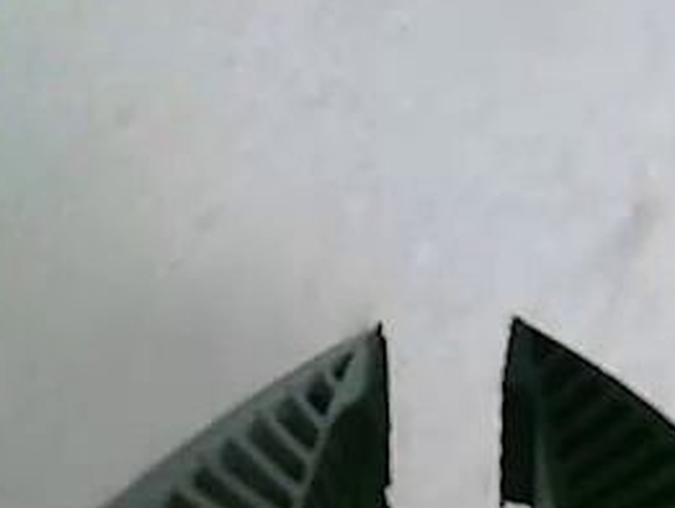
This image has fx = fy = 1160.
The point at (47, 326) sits 25.2 centimeters from the camera.
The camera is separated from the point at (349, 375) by 12.4 centimeters.
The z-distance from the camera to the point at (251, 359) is 24.3 centimeters.
